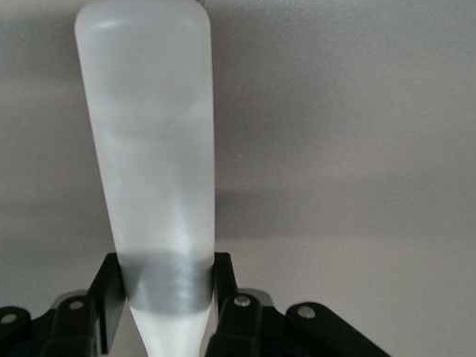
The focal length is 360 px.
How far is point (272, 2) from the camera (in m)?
0.15
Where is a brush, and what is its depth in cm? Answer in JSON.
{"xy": [143, 35], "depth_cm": 11.4}
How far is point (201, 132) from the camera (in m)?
0.13
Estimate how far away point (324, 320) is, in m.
0.10
